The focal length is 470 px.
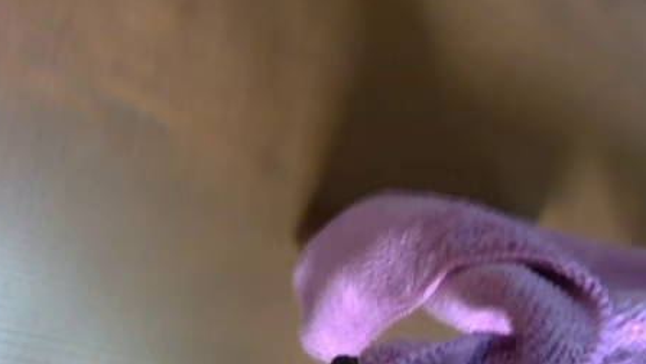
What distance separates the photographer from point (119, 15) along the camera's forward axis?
0.842 ft

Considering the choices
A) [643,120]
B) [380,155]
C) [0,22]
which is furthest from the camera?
[643,120]

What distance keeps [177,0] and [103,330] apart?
0.610 feet

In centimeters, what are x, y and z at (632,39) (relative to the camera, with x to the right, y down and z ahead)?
(28.8, -13.3, 42.2)

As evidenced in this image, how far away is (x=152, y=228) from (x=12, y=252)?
0.07m

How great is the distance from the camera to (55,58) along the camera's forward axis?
0.25 metres

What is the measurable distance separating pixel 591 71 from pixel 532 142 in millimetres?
93

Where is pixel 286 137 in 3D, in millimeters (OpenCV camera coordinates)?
(-22, -27, 298)

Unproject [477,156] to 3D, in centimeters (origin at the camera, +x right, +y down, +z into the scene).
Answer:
(12.1, -2.0, 36.0)

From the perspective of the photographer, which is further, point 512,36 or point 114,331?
point 512,36

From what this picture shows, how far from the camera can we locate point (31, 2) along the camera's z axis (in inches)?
9.52

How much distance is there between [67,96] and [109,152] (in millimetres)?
33

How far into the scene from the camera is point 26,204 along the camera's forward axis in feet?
0.81

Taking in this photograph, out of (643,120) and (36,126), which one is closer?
(36,126)

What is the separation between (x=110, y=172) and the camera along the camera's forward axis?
261 millimetres

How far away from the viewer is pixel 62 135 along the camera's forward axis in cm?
25.1

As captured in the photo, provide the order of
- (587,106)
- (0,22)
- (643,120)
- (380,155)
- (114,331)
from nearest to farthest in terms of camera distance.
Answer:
(0,22)
(114,331)
(380,155)
(587,106)
(643,120)

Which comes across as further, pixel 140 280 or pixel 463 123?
pixel 463 123

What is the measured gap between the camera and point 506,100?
367 mm

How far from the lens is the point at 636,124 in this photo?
436 millimetres

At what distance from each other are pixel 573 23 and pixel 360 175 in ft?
0.78

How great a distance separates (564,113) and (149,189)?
0.34m

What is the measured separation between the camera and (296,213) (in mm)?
305
